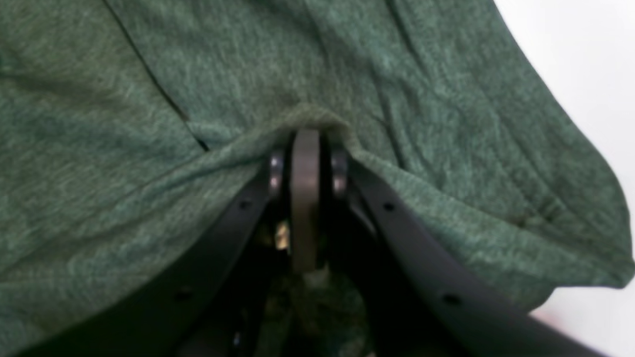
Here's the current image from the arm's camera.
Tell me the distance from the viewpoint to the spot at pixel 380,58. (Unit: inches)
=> 4.4 inches
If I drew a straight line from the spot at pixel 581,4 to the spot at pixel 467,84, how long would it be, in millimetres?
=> 51 millimetres
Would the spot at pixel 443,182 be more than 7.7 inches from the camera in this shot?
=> no
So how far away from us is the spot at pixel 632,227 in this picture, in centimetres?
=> 11.5 centimetres
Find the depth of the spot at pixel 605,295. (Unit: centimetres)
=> 11.7 centimetres
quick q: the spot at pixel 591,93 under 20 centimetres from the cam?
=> yes
